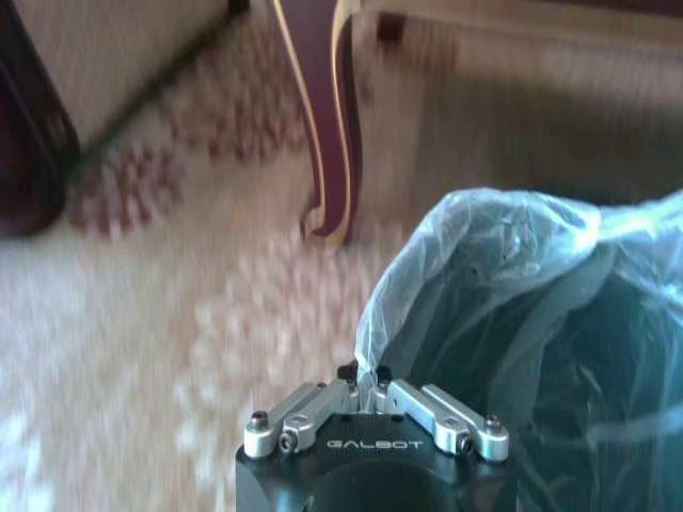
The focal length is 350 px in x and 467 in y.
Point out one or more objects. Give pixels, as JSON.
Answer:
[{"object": "bag liner", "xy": [470, 277]}]

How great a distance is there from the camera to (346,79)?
46.7 cm

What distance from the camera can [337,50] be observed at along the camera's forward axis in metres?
0.440
